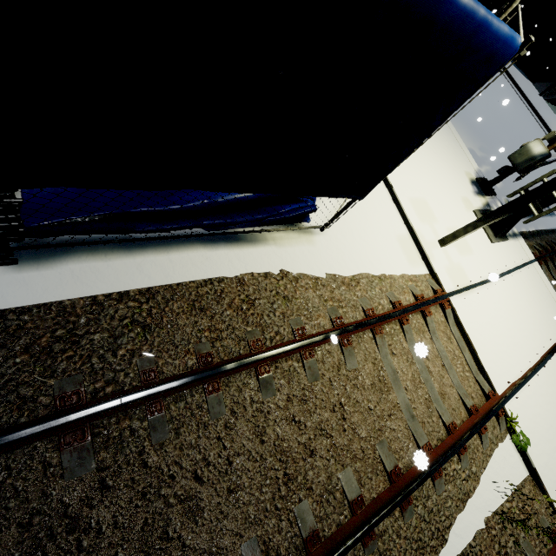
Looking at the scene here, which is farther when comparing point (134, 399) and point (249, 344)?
point (249, 344)

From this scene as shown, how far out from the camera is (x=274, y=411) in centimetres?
329

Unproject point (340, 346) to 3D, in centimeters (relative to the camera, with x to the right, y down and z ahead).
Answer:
(91, 100, 407)

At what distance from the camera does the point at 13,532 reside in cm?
207

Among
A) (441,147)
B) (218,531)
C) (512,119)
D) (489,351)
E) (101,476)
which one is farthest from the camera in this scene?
(512,119)

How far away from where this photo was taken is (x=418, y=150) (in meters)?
7.87

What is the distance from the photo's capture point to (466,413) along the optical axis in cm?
481

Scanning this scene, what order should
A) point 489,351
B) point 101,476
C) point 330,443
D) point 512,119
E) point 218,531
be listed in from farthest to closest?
1. point 512,119
2. point 489,351
3. point 330,443
4. point 218,531
5. point 101,476

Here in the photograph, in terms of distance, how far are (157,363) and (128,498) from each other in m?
1.13

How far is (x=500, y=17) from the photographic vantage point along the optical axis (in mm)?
5180

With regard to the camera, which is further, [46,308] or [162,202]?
[162,202]

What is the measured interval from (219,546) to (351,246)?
449 centimetres

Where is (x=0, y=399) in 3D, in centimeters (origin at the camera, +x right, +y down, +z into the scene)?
(-229, 100, 229)

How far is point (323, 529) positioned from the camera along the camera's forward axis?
3023 mm

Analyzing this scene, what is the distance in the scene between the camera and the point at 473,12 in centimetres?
189

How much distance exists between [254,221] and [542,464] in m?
6.73

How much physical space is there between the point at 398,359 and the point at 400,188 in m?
4.13

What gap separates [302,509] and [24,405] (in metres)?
2.87

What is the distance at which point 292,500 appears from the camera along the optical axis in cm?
300

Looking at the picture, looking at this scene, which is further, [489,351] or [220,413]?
[489,351]

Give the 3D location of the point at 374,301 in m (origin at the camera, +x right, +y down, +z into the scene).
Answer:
(1.68, 0.40, 4.81)

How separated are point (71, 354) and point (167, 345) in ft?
2.79

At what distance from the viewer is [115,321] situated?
9.66 ft
